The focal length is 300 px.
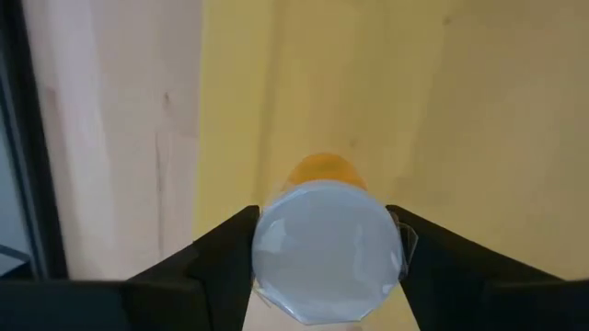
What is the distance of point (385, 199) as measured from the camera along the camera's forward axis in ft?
0.65

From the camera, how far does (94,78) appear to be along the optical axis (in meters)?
0.23

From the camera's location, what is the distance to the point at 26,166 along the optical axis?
25.5 cm

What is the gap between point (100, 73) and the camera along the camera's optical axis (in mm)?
225

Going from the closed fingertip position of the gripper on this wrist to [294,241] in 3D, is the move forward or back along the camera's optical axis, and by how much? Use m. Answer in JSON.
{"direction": "back", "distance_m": 0.023}

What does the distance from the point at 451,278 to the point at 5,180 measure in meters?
0.35

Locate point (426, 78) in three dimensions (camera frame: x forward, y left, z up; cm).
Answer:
(17.1, -7.5, 5.2)

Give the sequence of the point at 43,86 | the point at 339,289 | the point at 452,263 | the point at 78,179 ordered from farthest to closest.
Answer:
the point at 78,179, the point at 43,86, the point at 339,289, the point at 452,263

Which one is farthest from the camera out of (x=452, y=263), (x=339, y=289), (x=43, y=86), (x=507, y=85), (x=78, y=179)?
(x=78, y=179)

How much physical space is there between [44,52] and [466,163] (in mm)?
318

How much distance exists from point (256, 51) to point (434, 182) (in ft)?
0.46

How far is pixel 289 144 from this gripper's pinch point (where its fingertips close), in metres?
0.10

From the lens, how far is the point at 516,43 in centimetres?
15.5

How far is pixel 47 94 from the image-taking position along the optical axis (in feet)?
0.80

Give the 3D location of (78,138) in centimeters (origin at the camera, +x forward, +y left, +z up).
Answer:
(24.9, 18.5, 2.5)

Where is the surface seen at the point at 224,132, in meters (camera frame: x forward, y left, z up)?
(0.214, 0.052, 0.025)

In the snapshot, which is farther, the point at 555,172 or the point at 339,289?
the point at 555,172

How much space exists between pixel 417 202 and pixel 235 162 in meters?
0.13

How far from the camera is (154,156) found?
0.772ft

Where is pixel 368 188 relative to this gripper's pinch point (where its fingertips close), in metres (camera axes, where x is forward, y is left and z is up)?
(0.089, -0.038, 0.006)

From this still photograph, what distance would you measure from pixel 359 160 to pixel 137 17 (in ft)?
0.59

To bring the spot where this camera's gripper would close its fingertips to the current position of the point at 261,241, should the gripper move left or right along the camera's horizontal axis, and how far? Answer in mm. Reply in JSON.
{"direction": "left", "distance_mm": 20}

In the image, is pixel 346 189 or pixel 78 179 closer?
pixel 346 189

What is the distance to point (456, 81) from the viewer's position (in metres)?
0.17

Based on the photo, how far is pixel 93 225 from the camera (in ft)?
0.91

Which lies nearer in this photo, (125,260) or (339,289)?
(339,289)

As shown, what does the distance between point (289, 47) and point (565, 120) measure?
16.0cm
